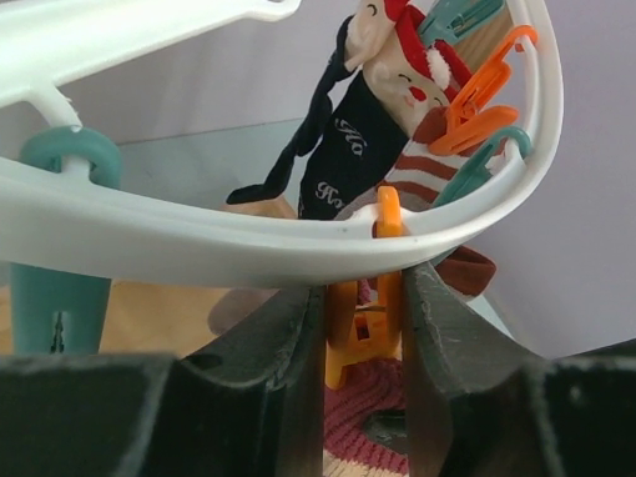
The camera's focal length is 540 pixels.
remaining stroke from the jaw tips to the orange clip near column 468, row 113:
10 cm
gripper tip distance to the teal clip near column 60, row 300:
7 cm
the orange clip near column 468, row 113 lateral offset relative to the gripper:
4 cm to the right
